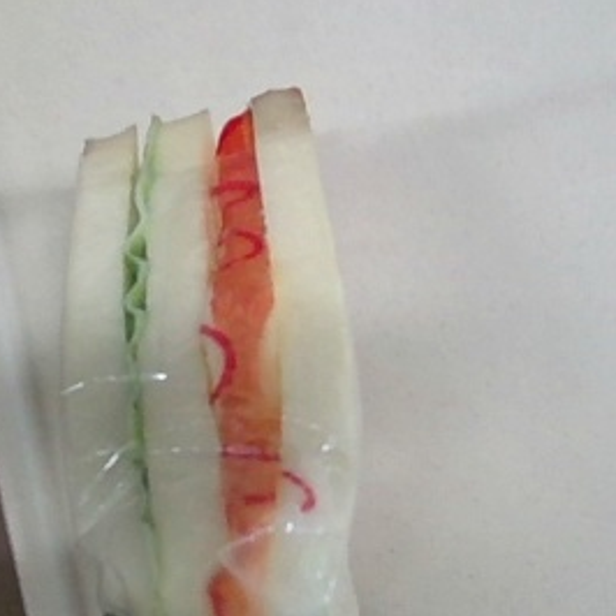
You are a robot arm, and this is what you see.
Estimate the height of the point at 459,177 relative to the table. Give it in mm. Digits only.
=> 0
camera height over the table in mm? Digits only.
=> 233
